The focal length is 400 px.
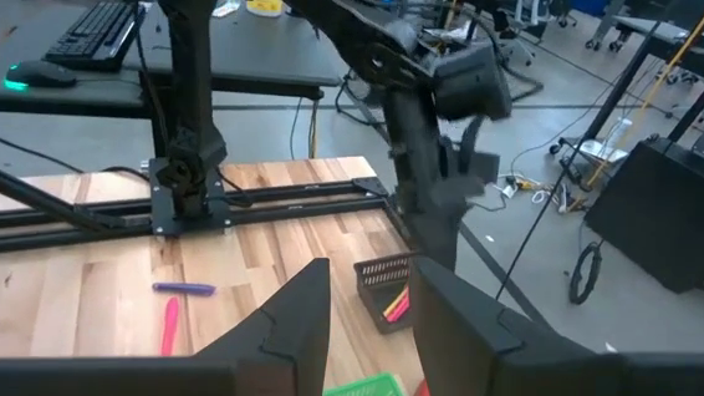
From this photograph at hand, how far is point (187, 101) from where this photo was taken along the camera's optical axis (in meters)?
0.54

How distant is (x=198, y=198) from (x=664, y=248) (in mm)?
2388

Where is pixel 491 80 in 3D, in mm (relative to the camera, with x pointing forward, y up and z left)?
(392, 112, -133)

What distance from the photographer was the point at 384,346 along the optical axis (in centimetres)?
57.4

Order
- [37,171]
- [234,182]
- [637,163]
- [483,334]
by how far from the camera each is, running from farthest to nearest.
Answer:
[637,163] → [37,171] → [234,182] → [483,334]

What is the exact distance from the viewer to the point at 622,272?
219.5 cm

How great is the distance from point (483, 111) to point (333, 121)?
2646 mm

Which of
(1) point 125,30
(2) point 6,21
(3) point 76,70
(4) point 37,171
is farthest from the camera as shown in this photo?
(2) point 6,21

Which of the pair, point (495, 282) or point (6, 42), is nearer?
point (6, 42)

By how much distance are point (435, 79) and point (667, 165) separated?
2226 mm

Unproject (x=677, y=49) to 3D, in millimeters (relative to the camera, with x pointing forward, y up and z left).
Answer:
(2205, 786, -1718)

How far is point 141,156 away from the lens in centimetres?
219.2

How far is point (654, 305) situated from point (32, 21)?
8.983 feet

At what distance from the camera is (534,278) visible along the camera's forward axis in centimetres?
203.1

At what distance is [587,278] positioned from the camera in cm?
202.0

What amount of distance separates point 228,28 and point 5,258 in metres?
0.77

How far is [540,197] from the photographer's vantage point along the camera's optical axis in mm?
2663

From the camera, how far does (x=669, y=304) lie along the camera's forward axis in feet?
6.76

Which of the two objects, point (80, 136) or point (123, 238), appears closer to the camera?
point (123, 238)

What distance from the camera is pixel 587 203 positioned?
8.644 ft

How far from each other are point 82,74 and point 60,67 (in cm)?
4.8

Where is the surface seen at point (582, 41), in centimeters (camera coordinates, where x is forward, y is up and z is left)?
(645.4, 244.2, -360.2)

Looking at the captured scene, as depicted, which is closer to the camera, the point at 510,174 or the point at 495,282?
the point at 495,282
